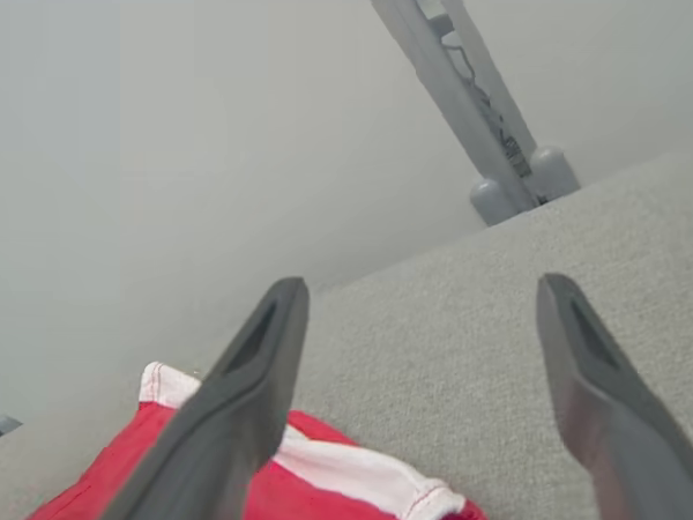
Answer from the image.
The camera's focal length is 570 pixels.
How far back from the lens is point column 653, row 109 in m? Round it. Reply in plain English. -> It's 0.53 meters away.
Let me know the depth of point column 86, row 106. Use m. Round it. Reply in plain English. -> About 0.63 meters from the camera.
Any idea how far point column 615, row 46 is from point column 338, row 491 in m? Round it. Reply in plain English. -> roughly 0.47 meters
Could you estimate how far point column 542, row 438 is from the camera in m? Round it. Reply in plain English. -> 0.22 meters, roughly.
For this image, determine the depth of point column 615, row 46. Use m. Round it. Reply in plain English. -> Roughly 0.50 meters.
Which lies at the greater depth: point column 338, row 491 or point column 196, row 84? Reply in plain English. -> Point column 196, row 84 lies farther out.
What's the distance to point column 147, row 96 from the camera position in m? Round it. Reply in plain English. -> 0.61 meters, roughly.
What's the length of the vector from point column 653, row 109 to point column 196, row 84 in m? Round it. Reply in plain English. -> 0.47 meters
